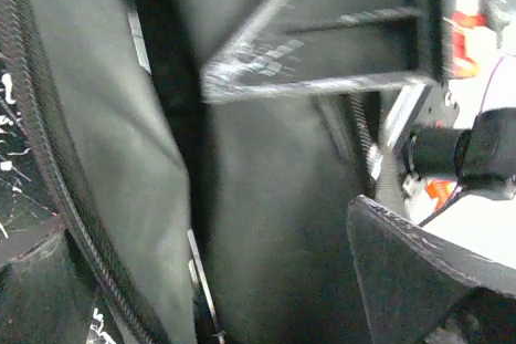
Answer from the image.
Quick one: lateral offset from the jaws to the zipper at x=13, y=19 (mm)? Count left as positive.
+53
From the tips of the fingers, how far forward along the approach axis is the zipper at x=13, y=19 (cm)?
1.1
